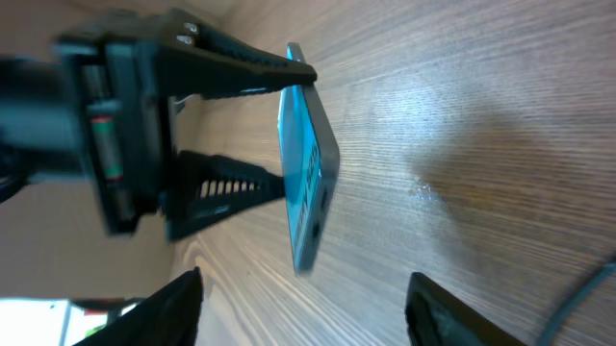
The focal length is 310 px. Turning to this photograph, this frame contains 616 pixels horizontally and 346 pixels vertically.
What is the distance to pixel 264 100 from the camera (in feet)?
1.70

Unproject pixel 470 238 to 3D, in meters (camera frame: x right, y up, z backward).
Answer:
(0.110, -0.045, -0.207)

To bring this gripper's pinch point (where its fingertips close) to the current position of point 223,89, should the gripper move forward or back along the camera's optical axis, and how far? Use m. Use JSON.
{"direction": "forward", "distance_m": 0.038}

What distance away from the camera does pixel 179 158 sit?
206mm

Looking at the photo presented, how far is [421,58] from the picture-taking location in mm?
267

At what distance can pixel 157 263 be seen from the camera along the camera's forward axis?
2.739 feet

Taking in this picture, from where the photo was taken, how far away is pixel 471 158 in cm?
21.6

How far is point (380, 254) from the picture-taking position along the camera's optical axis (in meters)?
0.27

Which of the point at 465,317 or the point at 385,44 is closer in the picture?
the point at 465,317

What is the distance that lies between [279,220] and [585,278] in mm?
310

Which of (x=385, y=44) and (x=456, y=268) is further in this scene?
(x=385, y=44)

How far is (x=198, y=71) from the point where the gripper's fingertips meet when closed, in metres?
0.09

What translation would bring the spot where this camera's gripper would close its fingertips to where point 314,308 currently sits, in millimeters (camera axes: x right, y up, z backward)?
(10, -109, -230)

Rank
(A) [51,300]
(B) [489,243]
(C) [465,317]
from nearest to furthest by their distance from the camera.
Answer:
(C) [465,317], (B) [489,243], (A) [51,300]

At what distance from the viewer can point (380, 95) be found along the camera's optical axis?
30.0 centimetres

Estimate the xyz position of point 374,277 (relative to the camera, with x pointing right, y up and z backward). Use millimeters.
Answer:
(60, -91, -267)

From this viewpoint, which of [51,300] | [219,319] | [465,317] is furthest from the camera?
[51,300]

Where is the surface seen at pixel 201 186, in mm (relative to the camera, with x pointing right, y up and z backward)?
(-64, -9, -194)

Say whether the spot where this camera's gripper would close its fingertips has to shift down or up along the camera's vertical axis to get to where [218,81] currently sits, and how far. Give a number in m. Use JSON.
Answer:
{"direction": "up", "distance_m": 0.072}

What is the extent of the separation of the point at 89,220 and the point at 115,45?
0.80m

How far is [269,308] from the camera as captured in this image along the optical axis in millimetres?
398

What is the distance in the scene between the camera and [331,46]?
15.12 inches

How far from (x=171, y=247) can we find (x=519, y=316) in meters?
0.84

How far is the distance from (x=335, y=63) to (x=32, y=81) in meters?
0.30

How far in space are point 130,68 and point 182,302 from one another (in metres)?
0.09

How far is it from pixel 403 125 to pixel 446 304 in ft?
0.71

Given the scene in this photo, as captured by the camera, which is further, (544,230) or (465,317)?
(544,230)
